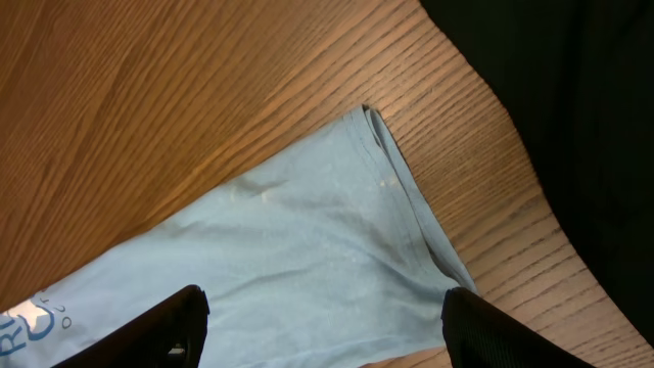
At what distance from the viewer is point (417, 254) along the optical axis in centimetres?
23.4

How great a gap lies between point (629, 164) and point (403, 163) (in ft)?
0.414

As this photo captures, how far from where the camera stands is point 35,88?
1.109 feet

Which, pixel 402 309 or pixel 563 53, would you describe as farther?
pixel 402 309

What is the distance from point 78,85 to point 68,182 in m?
0.102

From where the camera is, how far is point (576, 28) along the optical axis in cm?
18.3

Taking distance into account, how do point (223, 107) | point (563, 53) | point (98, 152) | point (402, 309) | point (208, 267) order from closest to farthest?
point (563, 53)
point (402, 309)
point (223, 107)
point (208, 267)
point (98, 152)

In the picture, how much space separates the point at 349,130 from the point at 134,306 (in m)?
0.289

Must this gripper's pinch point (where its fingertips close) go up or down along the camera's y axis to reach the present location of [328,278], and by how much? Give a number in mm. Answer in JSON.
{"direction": "down", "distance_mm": 41}

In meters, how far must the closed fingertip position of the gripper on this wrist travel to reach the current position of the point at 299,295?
0.189

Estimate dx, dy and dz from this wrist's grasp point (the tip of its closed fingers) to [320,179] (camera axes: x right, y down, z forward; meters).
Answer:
(-0.003, -0.038, 0.154)

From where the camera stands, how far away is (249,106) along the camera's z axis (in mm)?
264

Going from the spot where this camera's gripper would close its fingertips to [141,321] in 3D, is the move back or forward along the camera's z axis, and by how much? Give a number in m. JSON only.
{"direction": "back", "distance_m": 0.025}

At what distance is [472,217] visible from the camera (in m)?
0.225

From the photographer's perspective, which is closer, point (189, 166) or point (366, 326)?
point (366, 326)

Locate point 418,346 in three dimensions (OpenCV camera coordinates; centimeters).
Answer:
(7.1, 12.3, 24.8)

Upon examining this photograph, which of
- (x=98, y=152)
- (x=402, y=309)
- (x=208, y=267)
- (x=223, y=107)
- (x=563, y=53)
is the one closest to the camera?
(x=563, y=53)

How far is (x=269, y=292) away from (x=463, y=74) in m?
0.224

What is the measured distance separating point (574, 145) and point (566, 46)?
0.057 metres

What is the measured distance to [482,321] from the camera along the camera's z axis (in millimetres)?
72

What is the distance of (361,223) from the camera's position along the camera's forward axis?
24.4 cm

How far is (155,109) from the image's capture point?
293 millimetres

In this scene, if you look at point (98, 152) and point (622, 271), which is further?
point (98, 152)

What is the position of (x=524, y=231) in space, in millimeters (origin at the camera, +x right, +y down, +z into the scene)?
(132, 32, 217)

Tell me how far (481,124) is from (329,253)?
142mm

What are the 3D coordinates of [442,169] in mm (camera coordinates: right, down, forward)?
(81, -10, 226)

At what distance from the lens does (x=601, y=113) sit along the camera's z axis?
186mm
